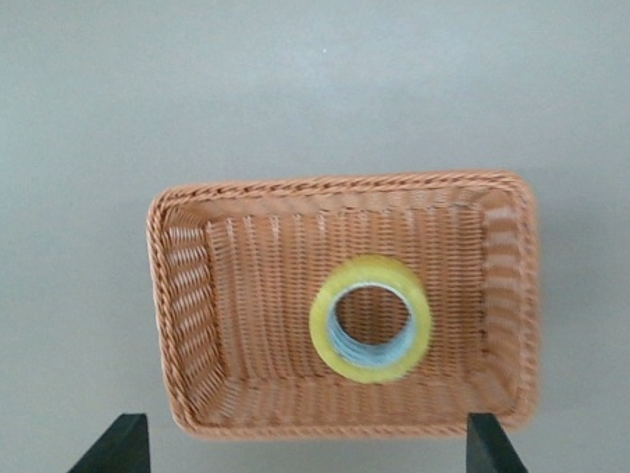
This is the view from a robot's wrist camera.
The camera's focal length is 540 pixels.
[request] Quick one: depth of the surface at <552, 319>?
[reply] about 53.2 cm
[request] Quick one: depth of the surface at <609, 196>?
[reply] about 50.4 cm
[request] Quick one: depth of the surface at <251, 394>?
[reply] about 55.9 cm
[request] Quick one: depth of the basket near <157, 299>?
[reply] about 50.1 cm
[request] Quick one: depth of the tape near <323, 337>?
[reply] about 49.9 cm
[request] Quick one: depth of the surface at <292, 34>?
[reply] about 51.2 cm
